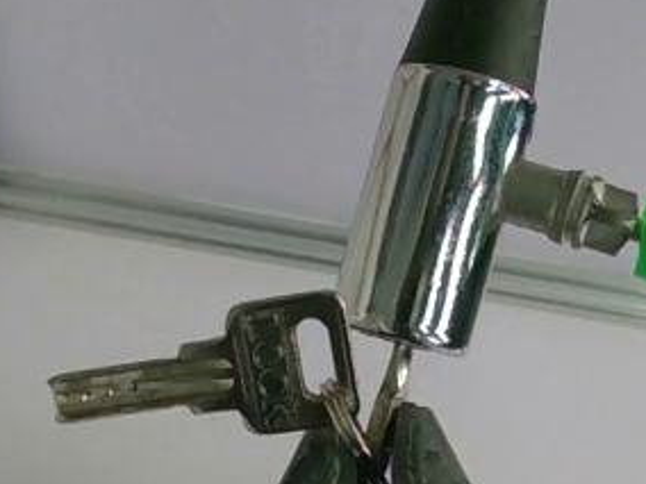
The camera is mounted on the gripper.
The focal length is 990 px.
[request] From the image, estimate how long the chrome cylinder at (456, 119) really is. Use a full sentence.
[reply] Lengthwise, the chrome cylinder at (456, 119) comes in at around 0.039 m.
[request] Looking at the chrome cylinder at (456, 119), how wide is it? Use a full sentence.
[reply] The real width of the chrome cylinder at (456, 119) is roughly 0.020 m.
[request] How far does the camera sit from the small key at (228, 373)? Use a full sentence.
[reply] The small key at (228, 373) has a depth from the camera of 0.133 m.
